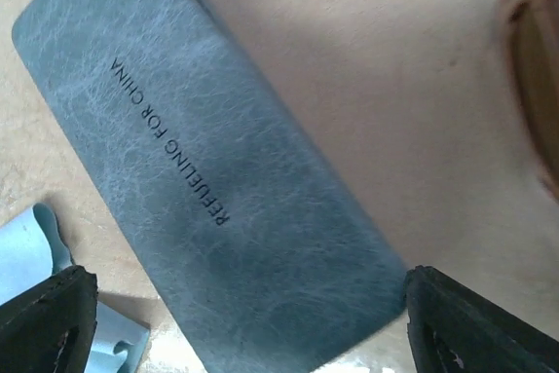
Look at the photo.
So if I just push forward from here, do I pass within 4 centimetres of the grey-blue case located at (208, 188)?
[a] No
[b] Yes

[b] Yes

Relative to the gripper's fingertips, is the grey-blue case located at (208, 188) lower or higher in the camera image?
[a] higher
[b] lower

[a] higher

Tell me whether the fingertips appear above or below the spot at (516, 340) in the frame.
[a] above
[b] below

[a] above

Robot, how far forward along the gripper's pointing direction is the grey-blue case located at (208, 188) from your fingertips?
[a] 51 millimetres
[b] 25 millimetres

[b] 25 millimetres

